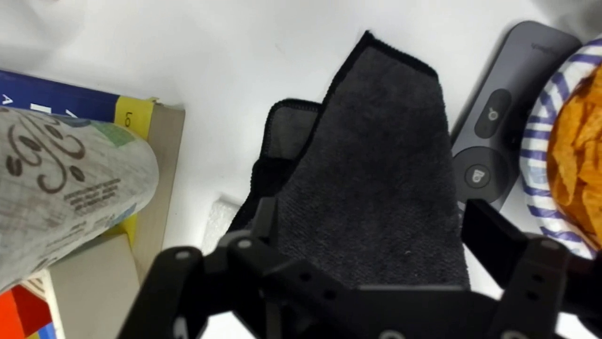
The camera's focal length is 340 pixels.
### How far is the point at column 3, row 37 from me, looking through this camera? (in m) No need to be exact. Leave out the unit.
0.27

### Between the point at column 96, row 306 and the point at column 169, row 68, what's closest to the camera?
point at column 96, row 306

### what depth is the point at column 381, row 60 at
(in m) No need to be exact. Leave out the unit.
0.23

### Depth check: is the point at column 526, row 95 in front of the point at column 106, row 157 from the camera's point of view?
no

